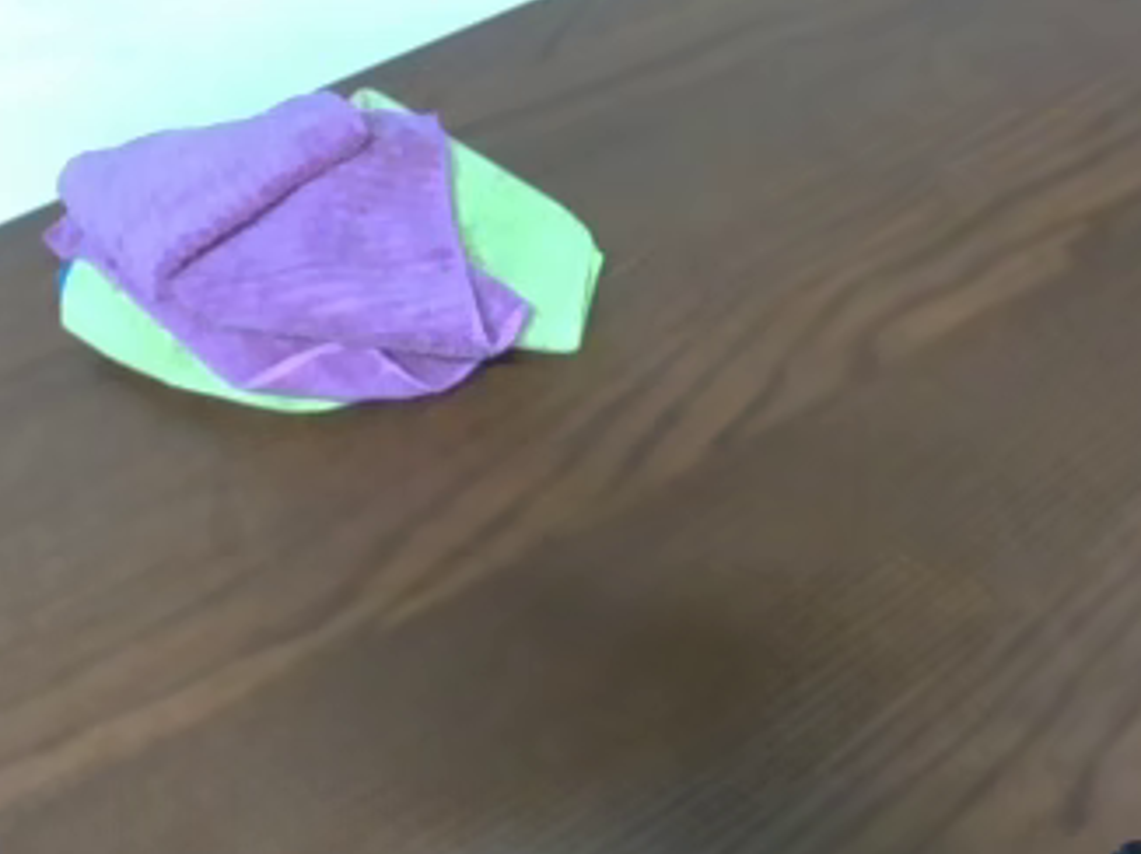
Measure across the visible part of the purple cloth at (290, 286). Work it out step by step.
Actual size ≈ 12.1 cm
Edge pixels: (248, 121), (318, 396)
Size in pixels = √((318 - 248)² + (396 - 121)²) = 284 px
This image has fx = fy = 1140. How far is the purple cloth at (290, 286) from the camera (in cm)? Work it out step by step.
Distance = focal length · actual size / size in pixels = 1140 · 12.1 / 284 = 48.6 cm
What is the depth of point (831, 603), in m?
0.390
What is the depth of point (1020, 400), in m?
0.432
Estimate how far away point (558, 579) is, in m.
0.412
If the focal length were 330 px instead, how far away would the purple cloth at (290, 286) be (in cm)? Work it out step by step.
Distance = focal length · actual size / size in pixels = 330 · 12.1 / 284 = 14.1 cm
